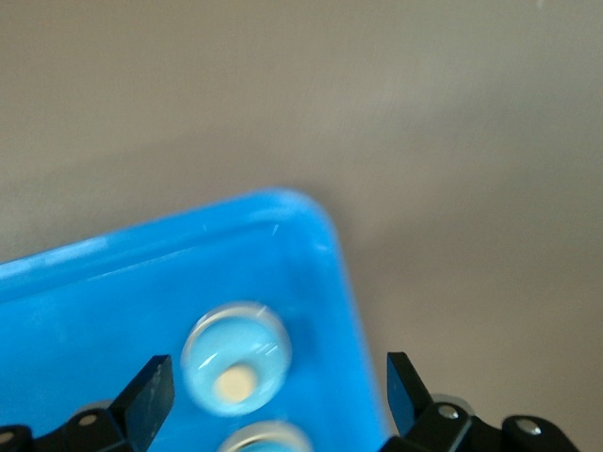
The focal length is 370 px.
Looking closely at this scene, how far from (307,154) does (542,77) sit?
16.7cm

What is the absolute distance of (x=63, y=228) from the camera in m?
0.218

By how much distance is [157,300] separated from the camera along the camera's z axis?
0.227 metres

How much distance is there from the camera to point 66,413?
0.229 metres

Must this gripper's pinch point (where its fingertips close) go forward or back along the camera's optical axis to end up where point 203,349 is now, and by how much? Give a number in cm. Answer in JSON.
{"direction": "forward", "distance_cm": 4.7}

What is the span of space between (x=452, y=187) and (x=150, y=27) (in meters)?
0.212

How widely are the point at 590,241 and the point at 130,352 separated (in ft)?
1.072

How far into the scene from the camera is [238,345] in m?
0.211

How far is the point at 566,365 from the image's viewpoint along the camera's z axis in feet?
0.897

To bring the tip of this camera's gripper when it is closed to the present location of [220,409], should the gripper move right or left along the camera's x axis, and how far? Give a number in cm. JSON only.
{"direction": "left", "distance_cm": 3.9}

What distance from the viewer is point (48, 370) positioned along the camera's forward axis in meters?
0.224

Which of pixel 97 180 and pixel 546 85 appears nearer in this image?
pixel 97 180

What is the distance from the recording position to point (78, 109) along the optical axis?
21.1cm

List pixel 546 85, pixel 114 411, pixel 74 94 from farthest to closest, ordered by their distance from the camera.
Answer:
pixel 546 85 > pixel 74 94 > pixel 114 411

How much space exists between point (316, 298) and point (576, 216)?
19.9 centimetres

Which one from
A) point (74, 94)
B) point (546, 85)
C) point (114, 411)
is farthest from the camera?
point (546, 85)

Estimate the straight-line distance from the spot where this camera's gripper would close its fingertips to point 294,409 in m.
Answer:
0.104

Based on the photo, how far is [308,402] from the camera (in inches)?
9.69

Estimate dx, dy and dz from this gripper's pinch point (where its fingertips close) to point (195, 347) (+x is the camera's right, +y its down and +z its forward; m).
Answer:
(-0.053, 0.011, 0.051)

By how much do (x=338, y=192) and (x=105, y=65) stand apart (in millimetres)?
158

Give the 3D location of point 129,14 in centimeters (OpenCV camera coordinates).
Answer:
(-10.0, -12.3, 20.8)

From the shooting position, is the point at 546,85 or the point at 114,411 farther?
the point at 546,85

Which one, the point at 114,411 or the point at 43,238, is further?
the point at 43,238

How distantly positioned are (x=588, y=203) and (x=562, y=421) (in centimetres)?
16.8

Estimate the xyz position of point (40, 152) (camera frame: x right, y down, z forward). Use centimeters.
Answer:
(-15.5, -4.4, 21.1)

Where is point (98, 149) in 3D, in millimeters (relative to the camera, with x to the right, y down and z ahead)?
(-122, -47, 215)

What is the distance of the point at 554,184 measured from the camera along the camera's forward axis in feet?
0.830
